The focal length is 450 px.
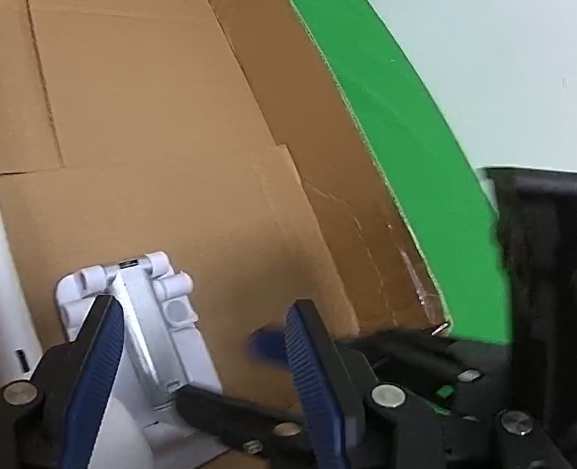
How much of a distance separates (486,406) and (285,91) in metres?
0.274

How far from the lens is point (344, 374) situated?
91mm

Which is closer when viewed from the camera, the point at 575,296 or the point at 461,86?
the point at 575,296

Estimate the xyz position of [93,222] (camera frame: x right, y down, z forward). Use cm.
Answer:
(-10.1, -0.5, 21.7)

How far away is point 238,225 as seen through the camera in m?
0.281

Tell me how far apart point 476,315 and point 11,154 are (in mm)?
468

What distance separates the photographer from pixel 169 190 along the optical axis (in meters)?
0.257

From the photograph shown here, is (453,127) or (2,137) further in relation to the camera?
(453,127)

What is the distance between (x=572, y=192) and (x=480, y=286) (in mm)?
443

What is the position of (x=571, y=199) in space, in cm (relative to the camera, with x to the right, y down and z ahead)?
(7.3, -0.7, 9.7)

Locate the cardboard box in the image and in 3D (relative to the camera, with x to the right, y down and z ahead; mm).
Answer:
(273, 34), at (-8, -157, 327)

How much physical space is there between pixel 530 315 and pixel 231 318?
177 millimetres

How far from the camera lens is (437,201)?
507 millimetres

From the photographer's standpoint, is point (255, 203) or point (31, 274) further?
point (255, 203)

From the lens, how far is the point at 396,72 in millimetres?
605

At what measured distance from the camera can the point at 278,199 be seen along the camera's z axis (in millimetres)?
315

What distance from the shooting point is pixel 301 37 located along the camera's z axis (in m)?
0.313

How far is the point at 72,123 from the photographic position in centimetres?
22.8
